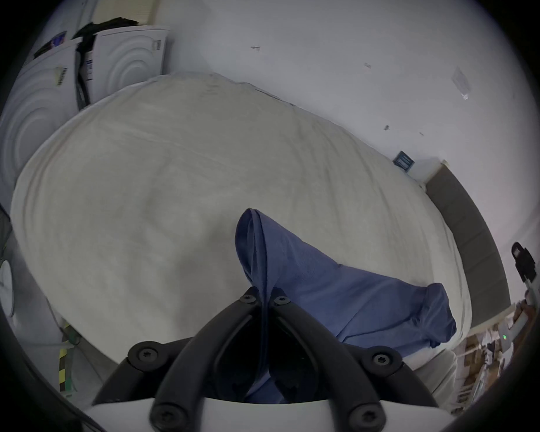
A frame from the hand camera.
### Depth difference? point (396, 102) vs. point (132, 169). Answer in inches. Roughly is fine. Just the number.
19

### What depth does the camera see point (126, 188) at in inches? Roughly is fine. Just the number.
8

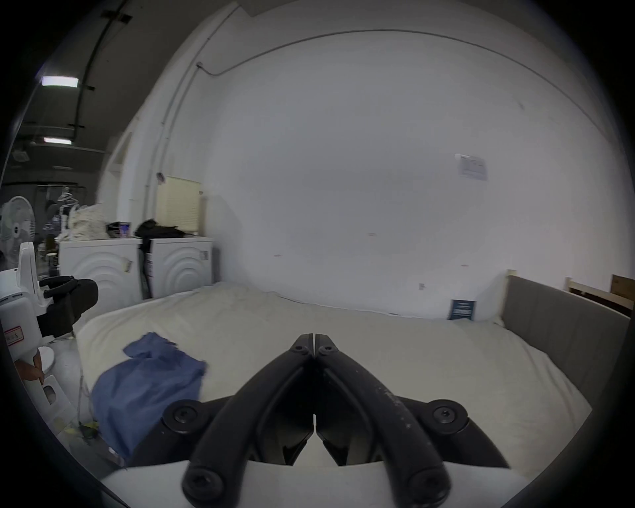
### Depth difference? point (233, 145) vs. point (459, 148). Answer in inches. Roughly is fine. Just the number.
23

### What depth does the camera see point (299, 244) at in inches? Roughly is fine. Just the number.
50

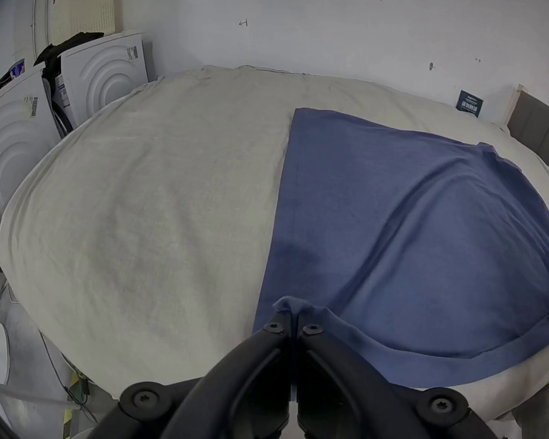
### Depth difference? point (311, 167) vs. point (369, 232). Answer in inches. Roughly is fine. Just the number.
3

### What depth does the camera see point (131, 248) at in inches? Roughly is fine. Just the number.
8

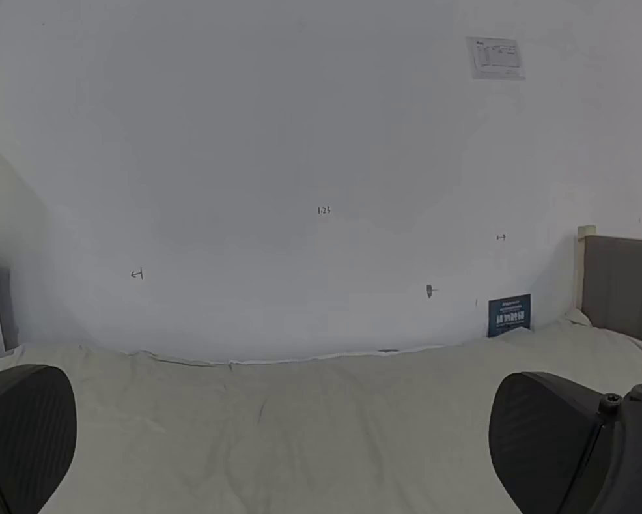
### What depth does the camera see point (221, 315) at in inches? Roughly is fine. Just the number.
47

